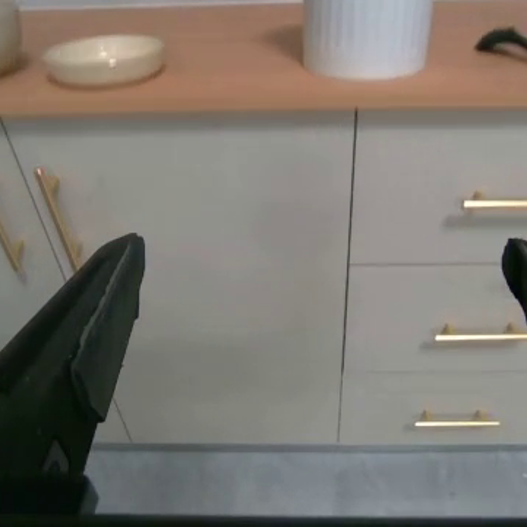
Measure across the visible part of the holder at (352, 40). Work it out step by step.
Physical size ≈ 13.1 cm
Opposite edges: (303, 40), (428, 40)
Size in pixels = 428 - 303 = 125 px
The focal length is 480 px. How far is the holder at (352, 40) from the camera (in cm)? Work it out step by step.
Distance = focal length · physical size / size in pixels = 480 · 13.1 / 125 = 50.3 cm
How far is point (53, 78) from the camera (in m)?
0.509
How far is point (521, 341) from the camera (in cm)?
70.9
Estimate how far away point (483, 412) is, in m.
0.817
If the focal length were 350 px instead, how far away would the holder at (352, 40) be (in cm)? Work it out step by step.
Distance = focal length · physical size / size in pixels = 350 · 13.1 / 125 = 36.7 cm
